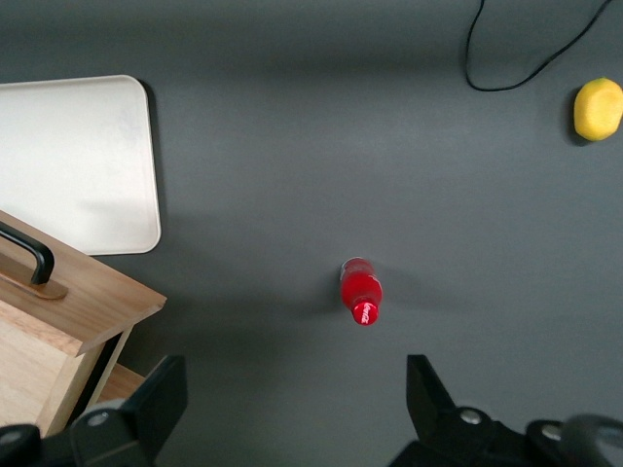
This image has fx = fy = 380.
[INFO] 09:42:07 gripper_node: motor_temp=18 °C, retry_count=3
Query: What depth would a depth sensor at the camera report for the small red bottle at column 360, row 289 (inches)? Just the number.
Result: 17.8
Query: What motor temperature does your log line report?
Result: 18 °C.
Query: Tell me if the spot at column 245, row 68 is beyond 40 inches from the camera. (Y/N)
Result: N
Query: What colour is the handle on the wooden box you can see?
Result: Black.
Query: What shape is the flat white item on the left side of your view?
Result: It looks like a rectangle with rounded corners.
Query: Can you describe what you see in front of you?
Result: I see a grey surface with a small bottle, a yellow lemon-like object, a flat white tray, a wooden box with a black handle and a black cable, with black gripper parts along the bottom edge.
